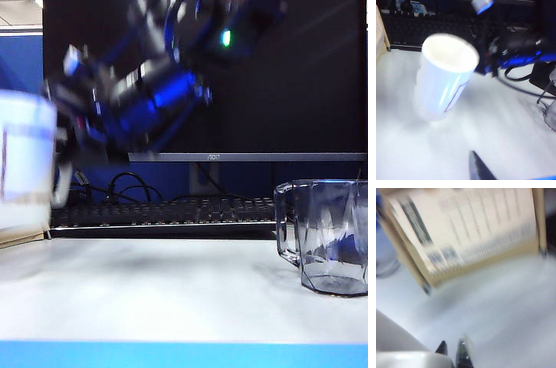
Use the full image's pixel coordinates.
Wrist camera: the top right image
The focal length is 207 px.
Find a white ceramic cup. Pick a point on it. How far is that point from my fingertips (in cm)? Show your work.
Where the fingertips would meet: pixel (416, 154), depth ≈ 9.5 cm
White ceramic cup: pixel (444, 77), depth ≈ 26.8 cm
Ahead = object depth − fingertip depth = 26.8 − 9.5 = 17.3 cm
Right of the fingertips ≈ 1.9 cm
Down from the fingertips ≈ -2.9 cm
Distance = √(ahead² + right² + down²) = √(17.3² + 1.9² + (-2.9)²) = 17.6 cm
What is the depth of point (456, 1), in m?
0.70
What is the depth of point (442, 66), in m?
0.26
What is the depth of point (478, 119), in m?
0.45
